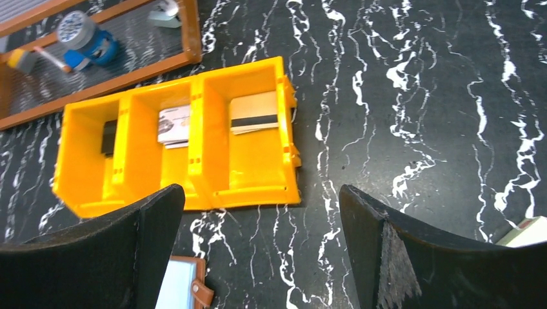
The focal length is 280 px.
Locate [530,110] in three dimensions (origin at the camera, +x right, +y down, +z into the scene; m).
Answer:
(0.300, -0.055, 0.324)

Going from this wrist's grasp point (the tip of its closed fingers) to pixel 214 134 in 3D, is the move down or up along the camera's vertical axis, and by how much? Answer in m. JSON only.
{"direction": "up", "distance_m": 0.048}

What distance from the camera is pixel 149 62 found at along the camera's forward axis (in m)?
0.516

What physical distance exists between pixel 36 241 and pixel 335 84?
384mm

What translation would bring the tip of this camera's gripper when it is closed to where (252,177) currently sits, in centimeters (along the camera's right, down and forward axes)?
(-2.3, 1.1, 25.3)

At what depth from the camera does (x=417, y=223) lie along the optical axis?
9.0cm

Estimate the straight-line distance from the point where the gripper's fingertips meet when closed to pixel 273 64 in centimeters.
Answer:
24.3

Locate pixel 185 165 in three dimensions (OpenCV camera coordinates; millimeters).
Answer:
(-140, 13, 441)

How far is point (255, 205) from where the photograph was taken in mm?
396

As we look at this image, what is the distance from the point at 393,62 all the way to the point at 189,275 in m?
0.411

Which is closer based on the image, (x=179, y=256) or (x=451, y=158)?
(x=451, y=158)

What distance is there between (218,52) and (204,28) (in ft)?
0.215

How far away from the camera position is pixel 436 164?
1.115 ft

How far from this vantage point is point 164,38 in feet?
1.689

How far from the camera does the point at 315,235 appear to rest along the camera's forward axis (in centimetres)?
36.3

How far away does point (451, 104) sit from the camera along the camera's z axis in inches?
13.77

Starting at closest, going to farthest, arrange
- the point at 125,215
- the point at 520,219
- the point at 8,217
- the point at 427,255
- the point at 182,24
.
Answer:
1. the point at 427,255
2. the point at 125,215
3. the point at 520,219
4. the point at 182,24
5. the point at 8,217

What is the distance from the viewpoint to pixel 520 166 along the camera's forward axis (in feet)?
1.030

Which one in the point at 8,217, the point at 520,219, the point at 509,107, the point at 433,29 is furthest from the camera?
the point at 8,217

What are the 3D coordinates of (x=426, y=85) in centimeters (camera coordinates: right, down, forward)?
(19.9, -9.5, 36.4)

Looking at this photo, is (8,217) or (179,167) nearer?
(179,167)

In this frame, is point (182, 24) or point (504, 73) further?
point (182, 24)

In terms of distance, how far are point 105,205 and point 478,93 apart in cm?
53.8

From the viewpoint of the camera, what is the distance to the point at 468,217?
0.318 m

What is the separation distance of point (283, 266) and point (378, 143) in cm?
20.4

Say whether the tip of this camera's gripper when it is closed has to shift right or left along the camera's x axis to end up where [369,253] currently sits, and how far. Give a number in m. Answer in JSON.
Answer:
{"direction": "right", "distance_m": 0.043}

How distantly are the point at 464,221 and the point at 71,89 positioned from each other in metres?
0.707
